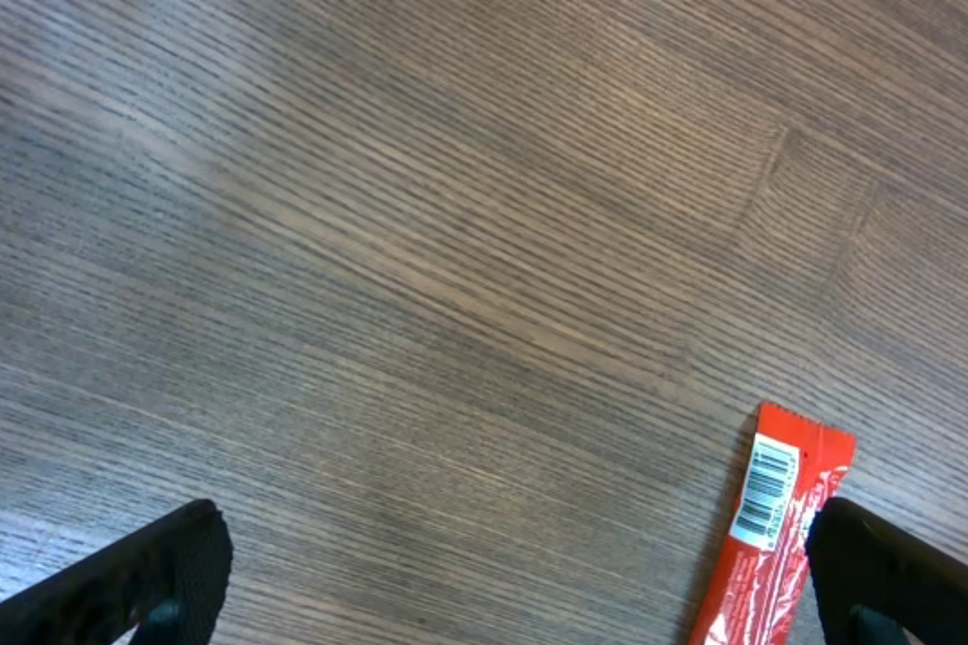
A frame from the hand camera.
**Question:** Is 5 centimetres more than the distance from the fingertips to the red stick pack @ (803, 451)?
**Answer:** no

